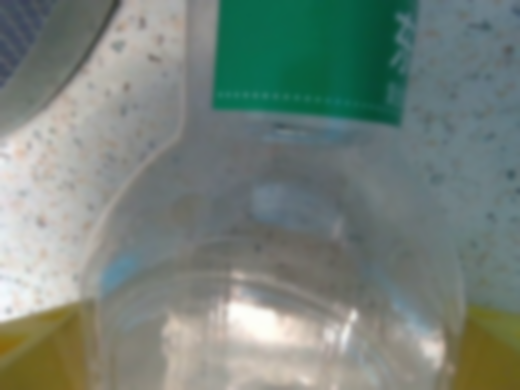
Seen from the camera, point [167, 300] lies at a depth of 8.5 cm.
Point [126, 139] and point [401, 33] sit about 7.9 cm from each other.
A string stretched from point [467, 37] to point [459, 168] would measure 3.2 cm.
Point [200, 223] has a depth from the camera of 9.2 cm.
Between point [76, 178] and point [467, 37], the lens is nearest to point [467, 37].
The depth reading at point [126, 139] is 9.7 cm.
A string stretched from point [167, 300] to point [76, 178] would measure 5.1 cm.
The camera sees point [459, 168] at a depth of 8.2 cm.
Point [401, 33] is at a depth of 6.9 cm.
